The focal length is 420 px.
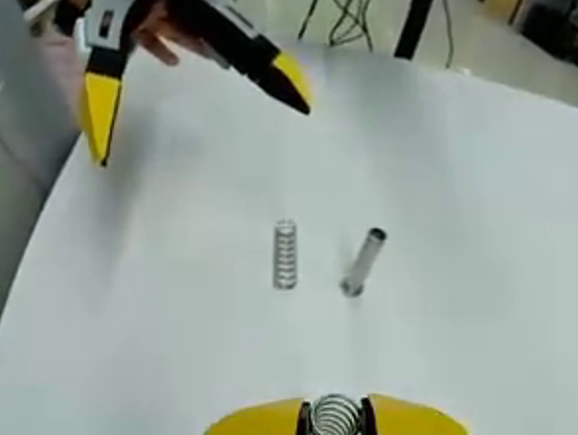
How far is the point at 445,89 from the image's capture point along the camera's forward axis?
557 millimetres

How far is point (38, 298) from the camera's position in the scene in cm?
23.5

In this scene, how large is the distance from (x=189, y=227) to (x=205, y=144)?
3.98 inches

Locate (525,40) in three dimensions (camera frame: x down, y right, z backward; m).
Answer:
(-2.096, 2.737, -3.990)

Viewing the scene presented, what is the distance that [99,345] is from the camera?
0.224m

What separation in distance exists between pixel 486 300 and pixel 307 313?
0.146 meters

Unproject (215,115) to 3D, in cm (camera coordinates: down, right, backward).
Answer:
(-10.3, -7.5, -40.8)

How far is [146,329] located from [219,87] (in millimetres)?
298

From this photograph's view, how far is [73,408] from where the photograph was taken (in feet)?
0.635

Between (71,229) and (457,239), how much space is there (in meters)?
0.313

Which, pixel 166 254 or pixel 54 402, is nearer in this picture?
pixel 54 402

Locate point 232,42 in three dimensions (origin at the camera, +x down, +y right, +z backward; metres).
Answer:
(-0.125, -0.042, -0.279)

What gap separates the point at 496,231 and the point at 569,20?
501.8cm

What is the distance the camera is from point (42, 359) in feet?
0.684

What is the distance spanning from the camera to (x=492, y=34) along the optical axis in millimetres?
3665

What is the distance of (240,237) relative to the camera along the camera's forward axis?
0.993ft

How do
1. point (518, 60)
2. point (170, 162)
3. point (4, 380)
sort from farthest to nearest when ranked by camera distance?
point (518, 60), point (170, 162), point (4, 380)

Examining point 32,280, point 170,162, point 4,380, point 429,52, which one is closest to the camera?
point 4,380

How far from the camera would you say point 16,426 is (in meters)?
0.176

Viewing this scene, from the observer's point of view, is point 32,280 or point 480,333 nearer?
point 32,280

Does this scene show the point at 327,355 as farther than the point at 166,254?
No

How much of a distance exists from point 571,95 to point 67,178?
13.067 ft

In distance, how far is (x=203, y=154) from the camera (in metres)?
0.360
